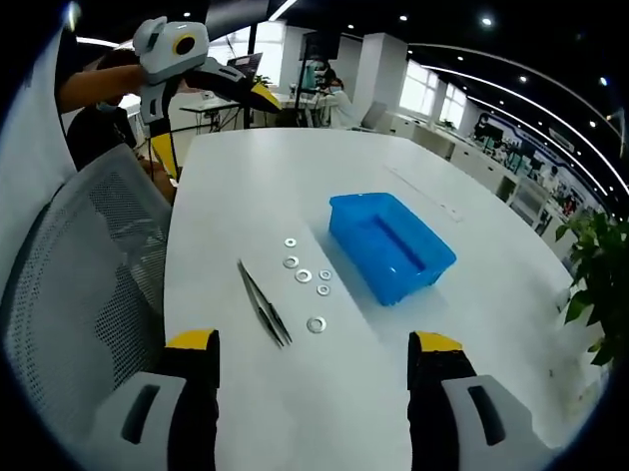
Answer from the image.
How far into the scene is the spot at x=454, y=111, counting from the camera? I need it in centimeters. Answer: around 432.4 cm
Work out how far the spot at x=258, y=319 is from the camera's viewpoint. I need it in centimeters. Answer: around 20.2 cm
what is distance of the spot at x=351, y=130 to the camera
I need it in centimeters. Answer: around 198.7 cm
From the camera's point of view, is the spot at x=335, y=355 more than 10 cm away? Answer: yes
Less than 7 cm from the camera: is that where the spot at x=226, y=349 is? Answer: no
